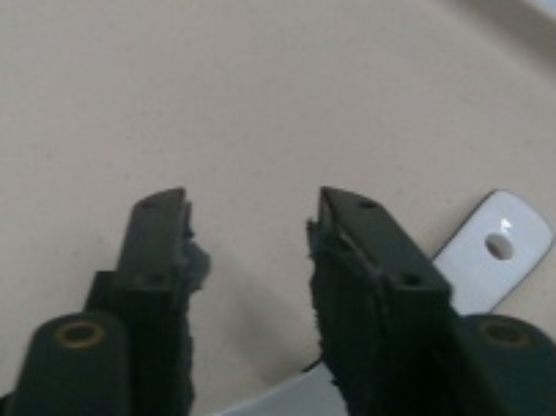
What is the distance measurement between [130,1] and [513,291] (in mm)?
123

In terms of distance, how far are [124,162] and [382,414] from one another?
0.296ft

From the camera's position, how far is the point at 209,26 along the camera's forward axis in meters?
0.163

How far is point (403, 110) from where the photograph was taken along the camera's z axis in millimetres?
159

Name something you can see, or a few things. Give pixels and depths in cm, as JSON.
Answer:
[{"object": "white spoon", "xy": [486, 250], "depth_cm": 14.5}]

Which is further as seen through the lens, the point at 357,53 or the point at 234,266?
the point at 357,53

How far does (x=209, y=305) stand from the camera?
130mm

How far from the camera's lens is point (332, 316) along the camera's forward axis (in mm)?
91

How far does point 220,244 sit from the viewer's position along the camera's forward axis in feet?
0.448

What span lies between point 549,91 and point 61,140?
0.127 m

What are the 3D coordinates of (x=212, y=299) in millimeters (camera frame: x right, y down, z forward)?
(-15, 20, 131)

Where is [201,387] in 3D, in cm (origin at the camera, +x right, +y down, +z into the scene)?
(-1.6, 3.7, 12.3)

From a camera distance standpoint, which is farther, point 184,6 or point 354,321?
point 184,6

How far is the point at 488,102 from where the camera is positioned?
0.535 feet

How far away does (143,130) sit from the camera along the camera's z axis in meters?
0.146

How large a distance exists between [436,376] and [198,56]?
4.37 inches

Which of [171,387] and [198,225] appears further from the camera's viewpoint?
[198,225]

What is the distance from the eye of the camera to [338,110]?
15.6cm
